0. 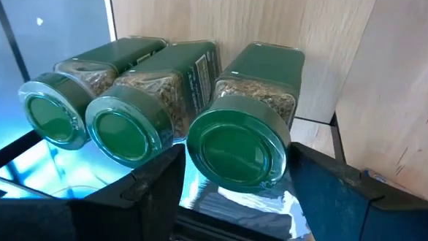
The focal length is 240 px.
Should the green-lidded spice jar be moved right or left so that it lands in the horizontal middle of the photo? Right
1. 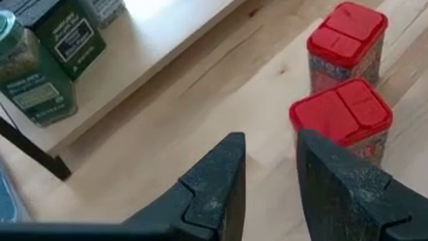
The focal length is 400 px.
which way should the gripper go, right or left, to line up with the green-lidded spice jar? Left
